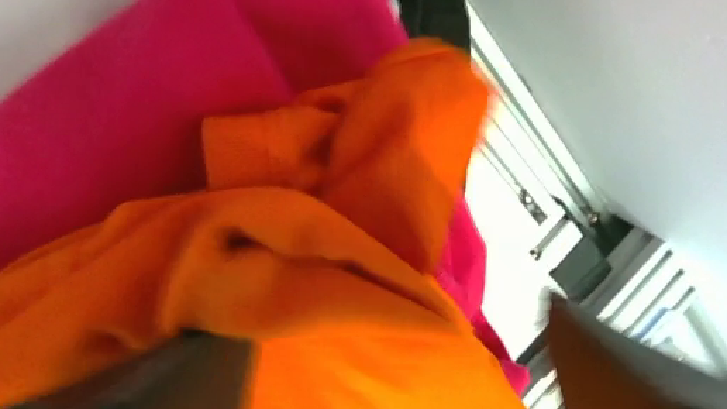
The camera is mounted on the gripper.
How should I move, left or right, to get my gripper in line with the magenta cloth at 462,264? Right.
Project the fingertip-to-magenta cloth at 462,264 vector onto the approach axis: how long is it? 45 mm.
